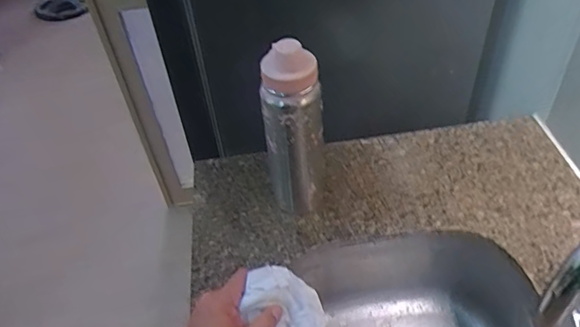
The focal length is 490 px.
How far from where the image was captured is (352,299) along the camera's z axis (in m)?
0.827

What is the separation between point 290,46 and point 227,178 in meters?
0.293

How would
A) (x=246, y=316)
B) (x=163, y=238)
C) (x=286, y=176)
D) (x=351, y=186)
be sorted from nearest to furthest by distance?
(x=246, y=316), (x=286, y=176), (x=351, y=186), (x=163, y=238)

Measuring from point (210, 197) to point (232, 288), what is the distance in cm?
24.9

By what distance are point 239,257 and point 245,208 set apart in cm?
8.6

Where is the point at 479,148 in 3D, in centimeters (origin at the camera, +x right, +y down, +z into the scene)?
(31.1, -2.5, 79.9)

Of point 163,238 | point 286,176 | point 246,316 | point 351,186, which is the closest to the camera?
point 246,316

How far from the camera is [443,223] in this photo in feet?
2.297

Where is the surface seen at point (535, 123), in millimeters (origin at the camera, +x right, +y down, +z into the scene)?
(415, -68, 823)

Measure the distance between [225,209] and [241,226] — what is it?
4.4cm

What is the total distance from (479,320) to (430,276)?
0.101 meters

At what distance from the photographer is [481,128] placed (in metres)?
0.830

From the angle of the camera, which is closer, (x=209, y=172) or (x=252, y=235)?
(x=252, y=235)

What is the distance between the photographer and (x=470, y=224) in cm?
69.3

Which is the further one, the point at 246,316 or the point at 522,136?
the point at 522,136

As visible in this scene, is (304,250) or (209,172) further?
(209,172)

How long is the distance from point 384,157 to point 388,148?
0.070 feet

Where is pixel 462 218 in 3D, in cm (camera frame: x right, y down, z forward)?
(25.1, 8.1, 70.7)

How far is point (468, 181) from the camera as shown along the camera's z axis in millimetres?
748

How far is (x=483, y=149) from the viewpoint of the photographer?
2.616 ft

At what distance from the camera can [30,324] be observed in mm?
1996

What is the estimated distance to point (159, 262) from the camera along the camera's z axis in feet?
6.591

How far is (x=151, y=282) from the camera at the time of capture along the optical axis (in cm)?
203.9
